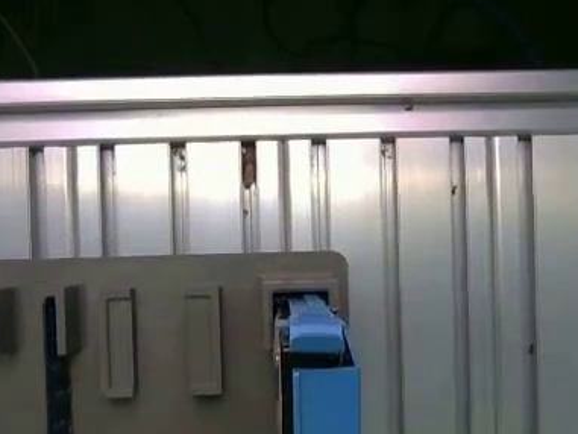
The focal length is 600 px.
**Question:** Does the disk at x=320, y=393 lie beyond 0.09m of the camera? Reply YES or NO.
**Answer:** YES.

